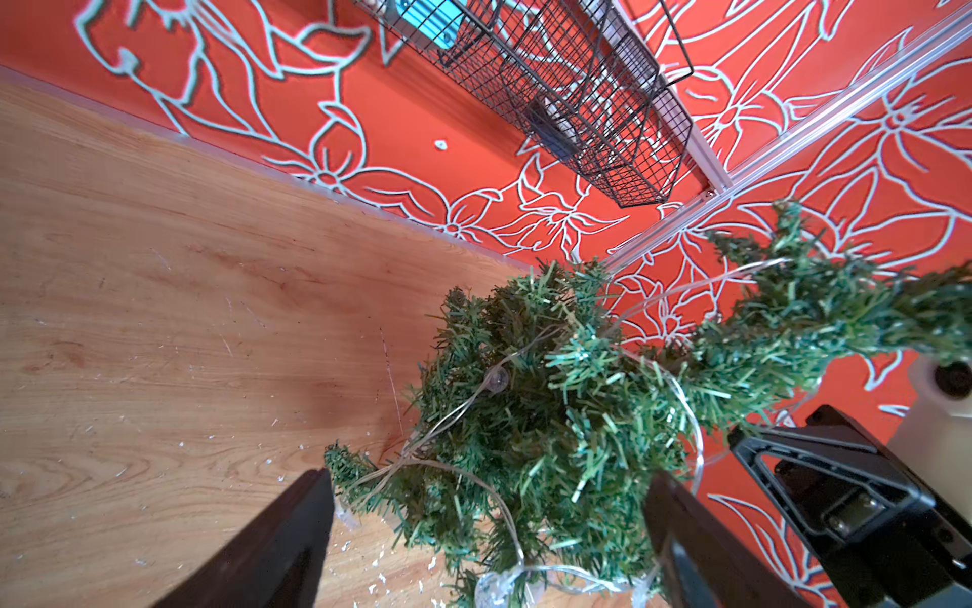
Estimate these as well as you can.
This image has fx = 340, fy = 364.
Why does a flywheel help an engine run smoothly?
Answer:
It stores rotational energy and releases it between power strokes, evening out changes in speed.
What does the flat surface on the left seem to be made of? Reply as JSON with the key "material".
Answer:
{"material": "wood"}
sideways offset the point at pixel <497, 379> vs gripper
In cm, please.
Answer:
About 0.4 cm right, I think.
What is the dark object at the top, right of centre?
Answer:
A wire mesh basket
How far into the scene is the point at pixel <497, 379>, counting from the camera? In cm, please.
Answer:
The point at pixel <497, 379> sits about 20.2 cm away.
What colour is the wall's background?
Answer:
Red-orange
